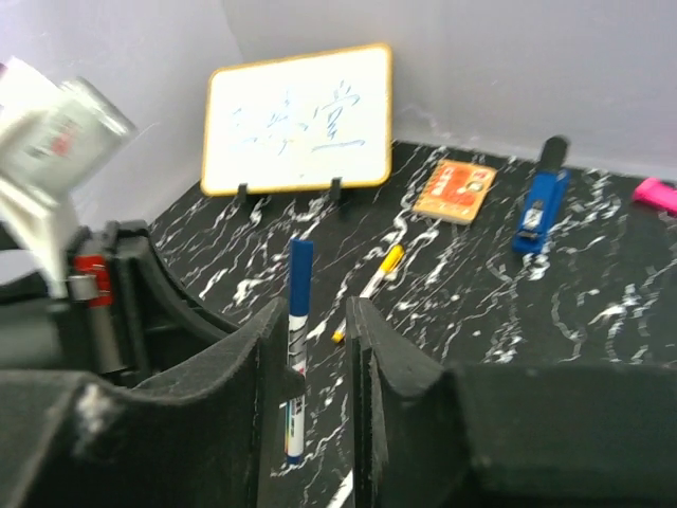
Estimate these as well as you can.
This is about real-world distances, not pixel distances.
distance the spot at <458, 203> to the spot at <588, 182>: 16.3 centimeters
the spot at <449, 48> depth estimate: 55.4 centimeters
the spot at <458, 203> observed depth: 53.1 centimeters
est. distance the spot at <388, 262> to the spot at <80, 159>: 38.4 centimeters
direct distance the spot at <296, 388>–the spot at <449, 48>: 51.0 centimeters
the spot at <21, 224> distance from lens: 13.4 centimeters
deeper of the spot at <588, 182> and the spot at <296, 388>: The spot at <588, 182>
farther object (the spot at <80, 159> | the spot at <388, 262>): The spot at <388, 262>
